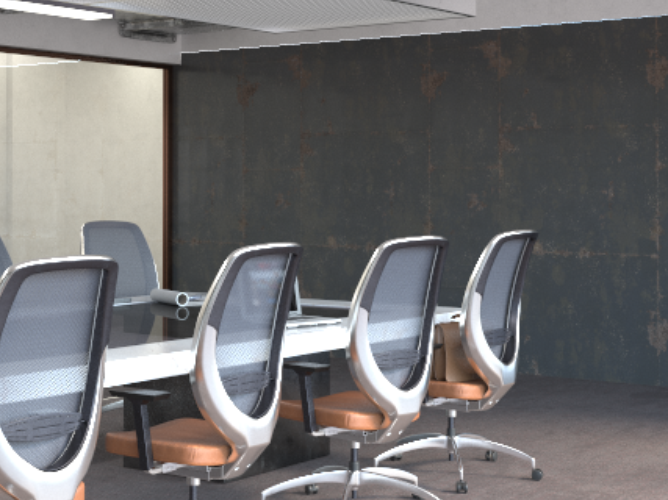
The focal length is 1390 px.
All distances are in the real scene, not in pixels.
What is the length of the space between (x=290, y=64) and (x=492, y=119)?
6.28 ft

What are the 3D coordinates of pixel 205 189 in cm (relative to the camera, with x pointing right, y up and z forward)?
(-110, 52, 1189)

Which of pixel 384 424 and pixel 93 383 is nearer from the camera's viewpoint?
pixel 93 383

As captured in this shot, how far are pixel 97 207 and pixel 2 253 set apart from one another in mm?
4076

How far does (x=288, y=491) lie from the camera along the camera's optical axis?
6.27m

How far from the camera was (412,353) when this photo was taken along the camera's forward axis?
5699mm

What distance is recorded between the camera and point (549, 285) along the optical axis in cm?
1012

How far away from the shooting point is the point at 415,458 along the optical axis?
705cm

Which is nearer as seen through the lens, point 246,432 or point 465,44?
point 246,432

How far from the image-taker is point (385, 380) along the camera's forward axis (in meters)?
5.54

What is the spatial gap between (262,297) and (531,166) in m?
5.47

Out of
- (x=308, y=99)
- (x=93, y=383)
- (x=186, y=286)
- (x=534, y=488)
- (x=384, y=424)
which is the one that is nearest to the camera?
(x=93, y=383)

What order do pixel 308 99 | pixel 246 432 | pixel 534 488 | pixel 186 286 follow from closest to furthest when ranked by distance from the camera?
pixel 246 432 → pixel 534 488 → pixel 308 99 → pixel 186 286

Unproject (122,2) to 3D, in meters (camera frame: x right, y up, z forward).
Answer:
(-1.09, 1.28, 7.04)

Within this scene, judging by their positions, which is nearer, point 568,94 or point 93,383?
point 93,383

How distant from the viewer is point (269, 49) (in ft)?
37.6

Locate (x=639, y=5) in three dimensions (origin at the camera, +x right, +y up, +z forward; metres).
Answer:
(2.11, 1.70, 9.65)

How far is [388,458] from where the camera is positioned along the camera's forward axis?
23.1 ft

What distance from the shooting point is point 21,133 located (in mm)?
10634

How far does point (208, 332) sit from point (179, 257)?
7396 millimetres

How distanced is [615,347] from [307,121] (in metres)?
3.11

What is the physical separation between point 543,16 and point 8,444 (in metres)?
7.01

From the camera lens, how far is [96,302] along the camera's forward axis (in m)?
4.12
